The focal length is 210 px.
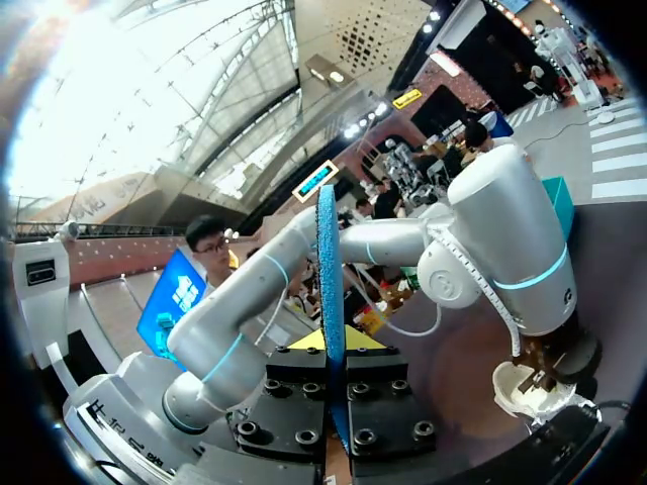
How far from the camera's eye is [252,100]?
457.9 cm

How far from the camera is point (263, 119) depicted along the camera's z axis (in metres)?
5.317

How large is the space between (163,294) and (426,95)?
7.350 m

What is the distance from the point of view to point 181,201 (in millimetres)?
4609

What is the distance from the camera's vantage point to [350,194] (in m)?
7.058

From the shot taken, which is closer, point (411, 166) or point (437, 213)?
point (437, 213)

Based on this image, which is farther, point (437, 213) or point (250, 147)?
point (250, 147)

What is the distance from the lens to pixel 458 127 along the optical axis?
4713mm

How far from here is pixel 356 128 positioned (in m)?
6.297

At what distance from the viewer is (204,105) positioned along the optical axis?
11.673ft

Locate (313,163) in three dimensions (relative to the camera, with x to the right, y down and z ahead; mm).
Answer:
(-852, -3033, 7107)

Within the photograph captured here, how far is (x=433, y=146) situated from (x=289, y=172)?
494.4 centimetres

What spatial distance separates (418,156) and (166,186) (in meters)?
6.073

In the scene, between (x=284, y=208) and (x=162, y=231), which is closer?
(x=162, y=231)

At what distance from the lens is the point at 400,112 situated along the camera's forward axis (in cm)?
546.3

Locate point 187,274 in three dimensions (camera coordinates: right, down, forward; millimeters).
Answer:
(-936, 160, 1080)

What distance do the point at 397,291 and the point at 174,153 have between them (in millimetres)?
5864
